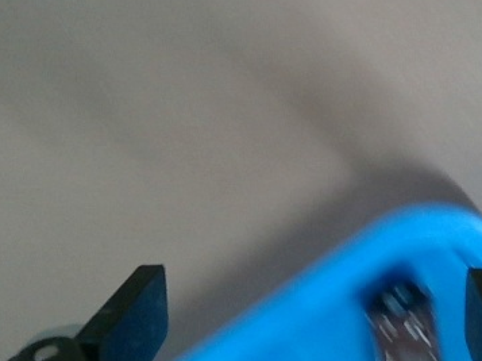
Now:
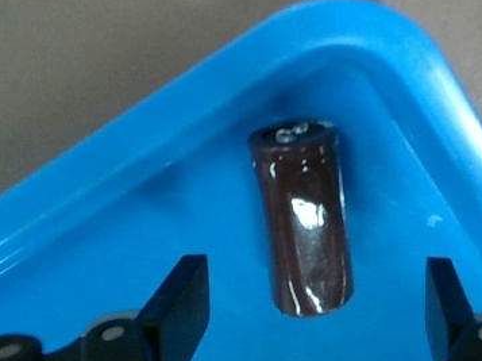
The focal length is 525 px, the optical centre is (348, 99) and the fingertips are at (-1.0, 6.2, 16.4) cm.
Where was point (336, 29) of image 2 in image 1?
[428, 229]
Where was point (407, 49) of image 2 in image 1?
[480, 236]
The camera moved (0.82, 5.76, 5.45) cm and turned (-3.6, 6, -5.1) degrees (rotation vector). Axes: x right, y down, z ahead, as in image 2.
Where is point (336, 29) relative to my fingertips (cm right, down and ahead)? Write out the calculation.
Same point in image 1: (428, 229)
Lens distortion: small
With the camera's turn undone = (428, 229) rotated by (3.6, -6, 5.1) degrees = (362, 197)
Parallax in y = 197 - 29 = 168 px
Pixels from centre = 197 - 99 = 98 px
Depth = (focal length * move down - pixels from centre * move ahead) / parallax = (525 * 5.76 - 98 * 5.45) / 168 = (3024 - 534.1) / 168 = 2489.9 / 168 = 14.8 cm
Right of the camera = (x - centre x) * depth / focal length = (336 - 348) * 14.8 / 525 = -0.3 cm
Down from the camera = (y - centre y) * depth / focal length = (29 - 99) * 14.8 / 525 = -2.0 cm
From the fingertips = (right, down, depth) - fingertips = (-0.3, -2.0, 14.8) - (-1.0, 6.2, 16.4) = (0.7, -8.2, -1.6) cm
Would the fingertips close on that exact spot? no
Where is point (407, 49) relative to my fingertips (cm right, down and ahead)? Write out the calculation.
Same point in image 1: (480, 236)
Lens distortion: small
With the camera's turn undone = (480, 236) rotated by (3.6, -6, 5.1) degrees = (411, 207)
Parallax in y = 207 - 49 = 158 px
Pixels from centre = 207 - 99 = 108 px
Depth = (focal length * move down - pixels from centre * move ahead) / parallax = (525 * 5.76 - 108 * 5.45) / 158 = (3024 - 588.6) / 158 = 2435.4 / 158 = 15.4 cm
Right of the camera = (x - centre x) * depth / focal length = (407 - 348) * 15.4 / 525 = 1.7 cm
Down from the camera = (y - centre y) * depth / focal length = (49 - 99) * 15.4 / 525 = -1.5 cm
From the fingertips = (right, down, depth) - fingertips = (1.7, -1.5, 15.4) - (-1.0, 6.2, 16.4) = (2.7, -7.7, -1.0) cm
Would the fingertips close on that exact spot? no
